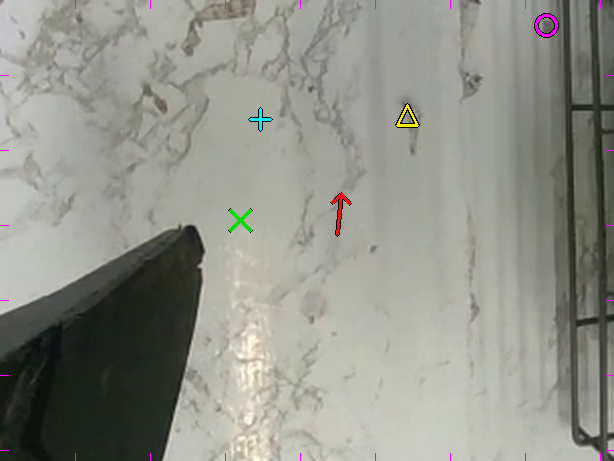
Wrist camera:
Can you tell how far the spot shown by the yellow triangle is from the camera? approx. 370 mm
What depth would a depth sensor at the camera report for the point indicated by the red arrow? approx. 362 mm
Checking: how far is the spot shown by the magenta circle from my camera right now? approx. 393 mm
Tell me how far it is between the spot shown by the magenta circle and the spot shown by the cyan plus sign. approx. 162 mm
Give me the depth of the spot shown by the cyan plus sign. approx. 347 mm
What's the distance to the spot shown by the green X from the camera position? approx. 348 mm
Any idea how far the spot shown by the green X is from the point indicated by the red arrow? approx. 47 mm
